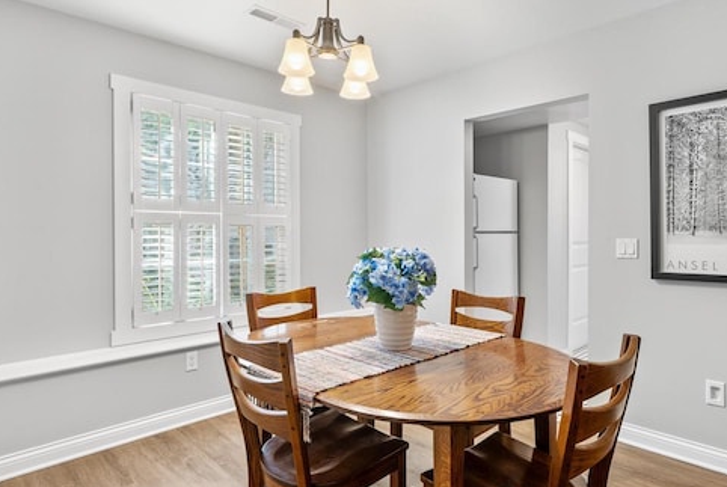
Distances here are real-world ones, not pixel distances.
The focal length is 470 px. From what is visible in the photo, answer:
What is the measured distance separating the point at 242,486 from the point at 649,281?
7.88 feet

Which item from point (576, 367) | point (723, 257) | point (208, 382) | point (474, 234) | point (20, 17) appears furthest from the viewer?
point (474, 234)

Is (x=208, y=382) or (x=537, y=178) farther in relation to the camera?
(x=537, y=178)

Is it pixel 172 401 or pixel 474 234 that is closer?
pixel 172 401

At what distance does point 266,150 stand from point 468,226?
165 cm

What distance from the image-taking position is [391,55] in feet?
10.8

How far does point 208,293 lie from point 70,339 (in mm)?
815

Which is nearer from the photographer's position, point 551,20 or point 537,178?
point 551,20

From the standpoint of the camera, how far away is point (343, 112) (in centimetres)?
417

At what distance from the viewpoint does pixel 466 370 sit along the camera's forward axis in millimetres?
1607

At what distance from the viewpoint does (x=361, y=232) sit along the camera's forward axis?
4292mm

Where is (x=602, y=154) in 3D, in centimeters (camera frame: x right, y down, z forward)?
(143, -53, 272)

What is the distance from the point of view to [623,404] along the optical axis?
1273mm

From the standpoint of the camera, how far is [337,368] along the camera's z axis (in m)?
1.66

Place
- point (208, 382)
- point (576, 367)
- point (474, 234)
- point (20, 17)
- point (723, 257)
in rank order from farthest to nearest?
point (474, 234)
point (208, 382)
point (20, 17)
point (723, 257)
point (576, 367)

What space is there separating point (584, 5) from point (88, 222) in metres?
3.05

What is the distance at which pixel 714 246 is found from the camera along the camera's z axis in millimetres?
2292

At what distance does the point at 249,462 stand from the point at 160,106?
237cm

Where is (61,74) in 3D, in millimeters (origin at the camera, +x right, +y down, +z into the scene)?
(-1679, -945, 2798)

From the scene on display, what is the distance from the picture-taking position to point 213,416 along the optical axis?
322 cm

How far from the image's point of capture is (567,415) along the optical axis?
1.13 metres

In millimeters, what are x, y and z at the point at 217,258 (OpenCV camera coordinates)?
(-998, 105, 3378)

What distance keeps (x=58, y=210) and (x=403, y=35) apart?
7.40 ft
